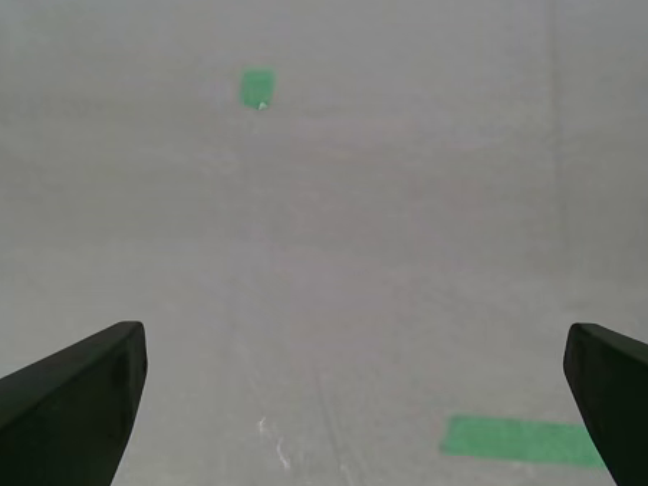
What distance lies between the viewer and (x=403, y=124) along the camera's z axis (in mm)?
324

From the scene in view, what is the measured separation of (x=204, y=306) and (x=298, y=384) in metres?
0.063

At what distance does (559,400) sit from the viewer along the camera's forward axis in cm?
27.7

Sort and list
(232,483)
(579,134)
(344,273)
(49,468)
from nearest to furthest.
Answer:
(49,468)
(232,483)
(344,273)
(579,134)

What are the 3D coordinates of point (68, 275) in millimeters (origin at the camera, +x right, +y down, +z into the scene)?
(-137, 17, 295)

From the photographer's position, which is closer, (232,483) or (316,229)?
(232,483)

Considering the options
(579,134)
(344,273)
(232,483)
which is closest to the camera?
(232,483)

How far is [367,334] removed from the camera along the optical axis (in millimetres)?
286

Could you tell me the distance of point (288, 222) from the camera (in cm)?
30.5

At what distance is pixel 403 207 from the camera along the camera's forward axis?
0.308 meters

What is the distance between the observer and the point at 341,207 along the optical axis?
0.308 metres

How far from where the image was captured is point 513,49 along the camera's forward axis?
1.114 feet

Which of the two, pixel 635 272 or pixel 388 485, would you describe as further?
pixel 635 272

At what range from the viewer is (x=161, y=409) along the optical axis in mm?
274

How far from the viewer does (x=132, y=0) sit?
353mm

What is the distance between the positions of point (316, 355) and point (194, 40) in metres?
0.205

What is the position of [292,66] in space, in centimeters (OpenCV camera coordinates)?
(-1.9, -10.5, 33.6)

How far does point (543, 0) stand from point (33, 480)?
376mm

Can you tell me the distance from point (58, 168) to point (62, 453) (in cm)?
27.6

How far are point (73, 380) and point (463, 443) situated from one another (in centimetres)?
23.2

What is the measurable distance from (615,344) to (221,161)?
255mm

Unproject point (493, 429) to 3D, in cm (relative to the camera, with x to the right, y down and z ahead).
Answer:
(8.2, 9.0, 27.2)
